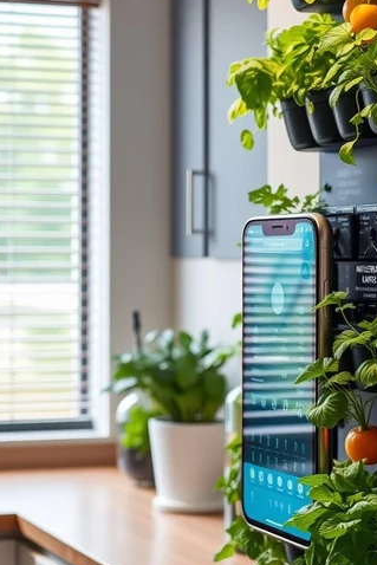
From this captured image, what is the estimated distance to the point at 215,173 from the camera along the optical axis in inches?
132

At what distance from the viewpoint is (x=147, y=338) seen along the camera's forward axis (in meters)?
3.47

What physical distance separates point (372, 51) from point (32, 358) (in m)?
2.26

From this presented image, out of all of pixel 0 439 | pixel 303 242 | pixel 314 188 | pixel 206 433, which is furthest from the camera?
pixel 0 439

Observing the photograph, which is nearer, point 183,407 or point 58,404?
point 183,407

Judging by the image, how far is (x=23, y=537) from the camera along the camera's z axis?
293 cm

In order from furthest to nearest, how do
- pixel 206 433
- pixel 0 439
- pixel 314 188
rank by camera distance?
1. pixel 0 439
2. pixel 206 433
3. pixel 314 188

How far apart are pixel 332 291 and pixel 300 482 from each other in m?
0.26

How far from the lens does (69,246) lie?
3.69 meters

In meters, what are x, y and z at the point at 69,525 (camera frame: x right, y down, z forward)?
(-0.24, 0.49, 2.74)

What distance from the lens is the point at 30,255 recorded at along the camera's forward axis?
12.0 ft

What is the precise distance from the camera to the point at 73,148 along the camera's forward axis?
3.69 m

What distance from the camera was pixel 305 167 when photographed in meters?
2.13

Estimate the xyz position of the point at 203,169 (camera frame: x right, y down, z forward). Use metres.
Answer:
(0.04, -0.29, 3.44)

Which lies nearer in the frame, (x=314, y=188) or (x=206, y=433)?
(x=314, y=188)

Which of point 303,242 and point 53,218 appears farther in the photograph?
point 53,218

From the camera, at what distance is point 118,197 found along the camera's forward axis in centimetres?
368

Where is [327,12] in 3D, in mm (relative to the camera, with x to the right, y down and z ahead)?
(188, -363, 1806)

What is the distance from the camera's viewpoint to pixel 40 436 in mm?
3628

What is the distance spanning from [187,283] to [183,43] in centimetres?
64

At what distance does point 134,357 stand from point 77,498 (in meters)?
0.36

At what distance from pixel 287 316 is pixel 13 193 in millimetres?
1931

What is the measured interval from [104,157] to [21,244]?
327 mm
